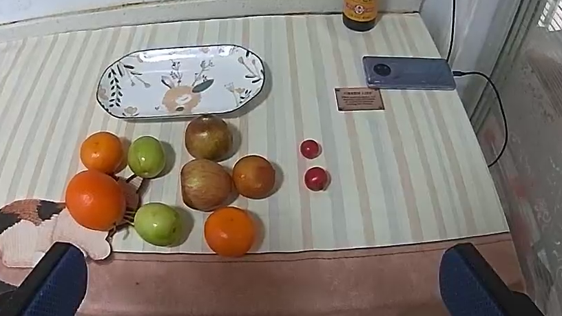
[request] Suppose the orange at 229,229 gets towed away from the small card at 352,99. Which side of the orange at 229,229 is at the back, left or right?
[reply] right
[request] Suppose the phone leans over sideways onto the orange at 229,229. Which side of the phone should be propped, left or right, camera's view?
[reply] left
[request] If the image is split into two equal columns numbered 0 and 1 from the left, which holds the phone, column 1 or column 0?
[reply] column 1
